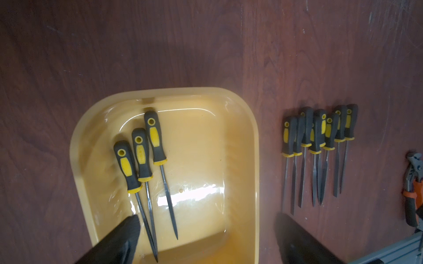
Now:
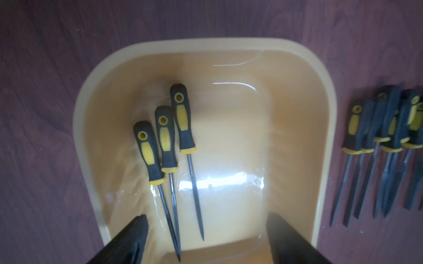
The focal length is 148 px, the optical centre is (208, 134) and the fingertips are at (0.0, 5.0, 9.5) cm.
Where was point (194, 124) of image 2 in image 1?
[165, 141]
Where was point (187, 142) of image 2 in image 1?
[160, 155]
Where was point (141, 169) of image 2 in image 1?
[120, 180]
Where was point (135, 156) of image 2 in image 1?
[115, 170]
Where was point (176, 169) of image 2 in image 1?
[151, 178]
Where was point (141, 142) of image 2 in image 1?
[121, 158]
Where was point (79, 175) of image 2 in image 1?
[62, 190]
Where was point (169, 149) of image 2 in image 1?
[144, 162]
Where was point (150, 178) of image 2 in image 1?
[128, 187]
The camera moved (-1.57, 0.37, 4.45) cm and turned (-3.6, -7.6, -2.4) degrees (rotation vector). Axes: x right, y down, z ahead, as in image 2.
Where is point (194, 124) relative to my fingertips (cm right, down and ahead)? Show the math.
Match in image 1: (165, 141)
Lens distortion: small
Without the rotation = (165, 141) rotated by (3.6, 7.6, 2.4) degrees = (186, 130)
Disparity in x = 186 - 194 = -8 px, too small to triangulate
Depth ≈ 15.5 cm
Right of the camera = (x - centre x) * depth / focal length = (194 - 208) * 15.5 / 148 = -1.5 cm
Down from the camera = (y - centre y) * depth / focal length = (124 - 134) * 15.5 / 148 = -1.0 cm
Offset = (right, down, depth) - fingertips = (-1.5, -1.0, 15.5) - (0.0, 5.0, 9.5) = (-1.5, -6.0, 6.0) cm
Between the fingers? no
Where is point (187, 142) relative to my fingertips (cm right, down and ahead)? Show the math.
Match in image 1: (160, 155)
Lens distortion: small
Without the rotation = (160, 155) rotated by (3.6, 7.6, 2.4) degrees = (181, 143)
Disparity in x = 181 - 187 = -6 px, too small to triangulate
Depth ≈ 14.5 cm
Right of the camera ≈ -2.0 cm
Down from the camera ≈ 0.6 cm
Offset = (right, down, depth) - fingertips = (-2.0, 0.6, 14.5) - (0.0, 5.0, 9.5) = (-2.0, -4.4, 5.0) cm
Between the fingers? no
